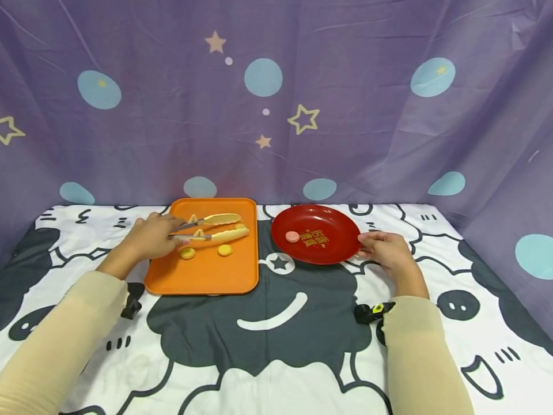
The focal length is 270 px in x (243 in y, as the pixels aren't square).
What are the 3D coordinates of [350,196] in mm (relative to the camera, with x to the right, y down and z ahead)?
(198, -32, 761)

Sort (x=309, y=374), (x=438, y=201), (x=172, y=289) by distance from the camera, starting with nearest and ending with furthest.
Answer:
1. (x=309, y=374)
2. (x=172, y=289)
3. (x=438, y=201)

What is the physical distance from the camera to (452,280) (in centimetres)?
57.5

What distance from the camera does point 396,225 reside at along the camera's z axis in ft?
2.281

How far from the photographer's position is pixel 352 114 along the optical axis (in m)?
0.569

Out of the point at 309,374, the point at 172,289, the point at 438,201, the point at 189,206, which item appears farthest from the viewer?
the point at 438,201

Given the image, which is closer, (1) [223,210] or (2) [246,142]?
(2) [246,142]

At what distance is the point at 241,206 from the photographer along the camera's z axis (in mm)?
707

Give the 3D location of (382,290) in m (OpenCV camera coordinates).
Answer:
(0.199, 0.174, 0.535)

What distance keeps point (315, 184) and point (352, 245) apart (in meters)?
0.191

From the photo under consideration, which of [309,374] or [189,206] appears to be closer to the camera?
[309,374]

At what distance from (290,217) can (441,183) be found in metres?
0.380

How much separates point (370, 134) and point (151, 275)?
56.3 centimetres

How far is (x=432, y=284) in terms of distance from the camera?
563 millimetres

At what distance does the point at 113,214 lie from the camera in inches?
26.06

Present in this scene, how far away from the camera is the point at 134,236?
46.2 centimetres

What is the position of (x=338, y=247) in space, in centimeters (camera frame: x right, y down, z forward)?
(13.6, 9.7, 61.8)

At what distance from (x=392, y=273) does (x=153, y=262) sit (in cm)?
46.4

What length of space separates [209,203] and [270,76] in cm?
35.8

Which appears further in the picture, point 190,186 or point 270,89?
point 190,186

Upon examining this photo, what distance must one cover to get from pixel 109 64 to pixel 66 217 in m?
0.426

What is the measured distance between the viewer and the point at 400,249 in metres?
0.526

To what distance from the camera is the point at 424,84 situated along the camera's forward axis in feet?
1.815
